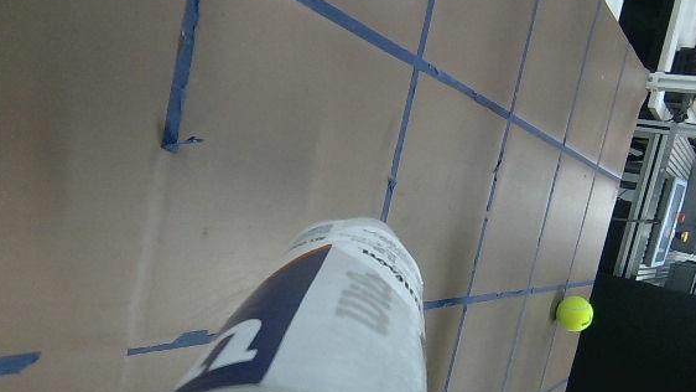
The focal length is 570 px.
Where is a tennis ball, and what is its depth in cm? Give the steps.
Pixel: (575, 311)
Endpoints: (556, 313), (592, 313)
Size in the image = 592 - 556 = 36 px
Actual size ≈ 6.5 cm
Distance = focal length × actual size / size in the image = 570 × 6.5 / 36 = 102.9 cm
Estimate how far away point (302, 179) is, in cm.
43.1
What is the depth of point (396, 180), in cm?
53.7
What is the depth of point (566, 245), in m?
1.06
